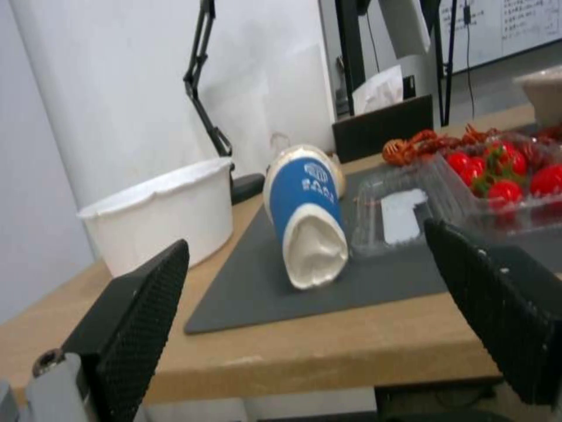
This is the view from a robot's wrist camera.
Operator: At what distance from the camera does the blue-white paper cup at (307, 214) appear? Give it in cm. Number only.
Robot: 24.2
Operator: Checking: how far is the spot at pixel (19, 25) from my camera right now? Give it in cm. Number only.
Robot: 92.3
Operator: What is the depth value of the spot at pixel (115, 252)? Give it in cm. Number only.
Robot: 37.5
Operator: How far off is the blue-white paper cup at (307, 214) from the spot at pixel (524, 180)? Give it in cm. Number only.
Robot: 22.9
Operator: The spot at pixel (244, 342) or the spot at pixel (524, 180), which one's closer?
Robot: spot at pixel (244, 342)
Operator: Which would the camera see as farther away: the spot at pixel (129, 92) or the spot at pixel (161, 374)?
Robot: spot at pixel (129, 92)
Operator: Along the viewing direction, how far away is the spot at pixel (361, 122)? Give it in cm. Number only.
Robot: 68.0
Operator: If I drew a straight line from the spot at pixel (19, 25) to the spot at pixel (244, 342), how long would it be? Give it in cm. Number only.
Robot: 120.7
